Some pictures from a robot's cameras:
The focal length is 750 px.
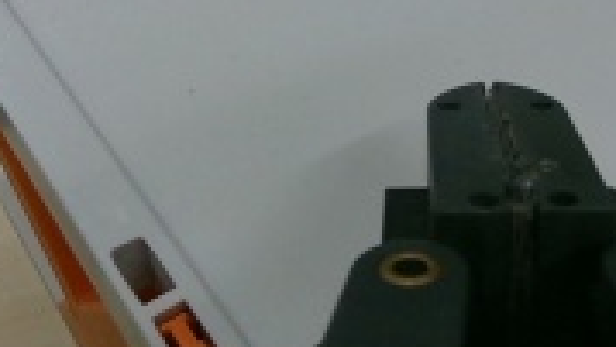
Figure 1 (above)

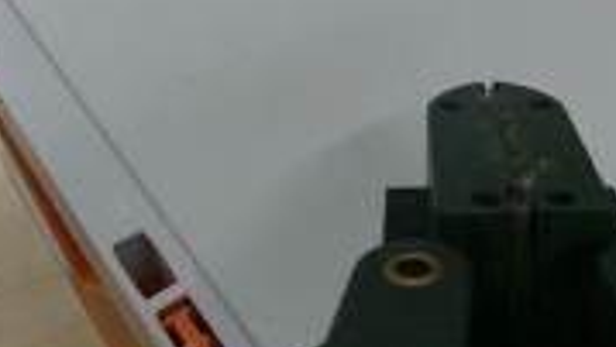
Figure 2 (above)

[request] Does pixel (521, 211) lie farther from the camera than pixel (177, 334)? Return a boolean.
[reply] False
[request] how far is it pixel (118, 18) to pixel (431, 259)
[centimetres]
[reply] Around 8.5 cm
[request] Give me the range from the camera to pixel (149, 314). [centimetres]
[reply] Around 9.9 cm
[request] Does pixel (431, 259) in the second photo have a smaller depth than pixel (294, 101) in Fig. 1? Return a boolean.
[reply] True
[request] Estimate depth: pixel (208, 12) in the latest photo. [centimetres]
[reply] Around 13.5 cm
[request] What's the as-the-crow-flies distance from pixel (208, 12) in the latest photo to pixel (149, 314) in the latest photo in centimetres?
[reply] Around 5.8 cm
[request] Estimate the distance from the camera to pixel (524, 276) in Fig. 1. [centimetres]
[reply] Around 7.4 cm
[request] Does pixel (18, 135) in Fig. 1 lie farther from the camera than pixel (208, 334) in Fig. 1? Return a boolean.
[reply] True
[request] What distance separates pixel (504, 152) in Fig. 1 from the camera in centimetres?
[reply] Around 8.1 cm
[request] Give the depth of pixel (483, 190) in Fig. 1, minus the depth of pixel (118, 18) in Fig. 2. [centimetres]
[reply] -5.8 cm
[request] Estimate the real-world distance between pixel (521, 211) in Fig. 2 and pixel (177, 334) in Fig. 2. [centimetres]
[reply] Around 4.7 cm
